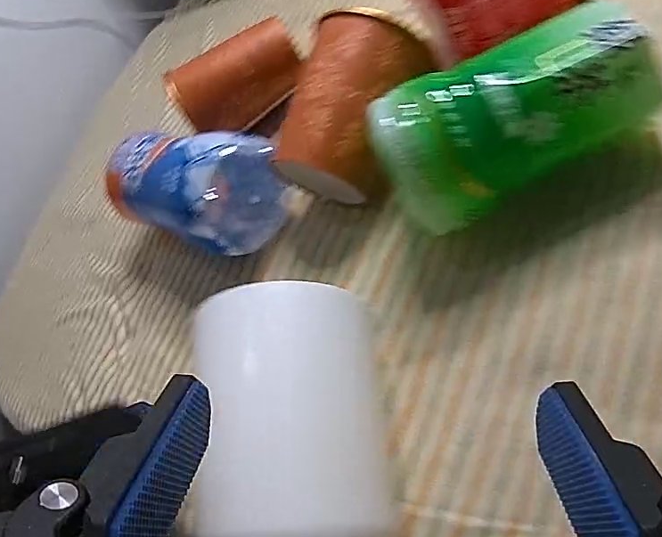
est. distance the surface at column 79, row 450 to the surface at column 312, row 411 ... 2.9 in
viewer distance to the surface at column 348, row 59 ... 9.8 in
viewer distance to the surface at column 498, row 307 ... 8.3 in
sensor-to-surface at column 357, row 443 distance ... 6.7 in
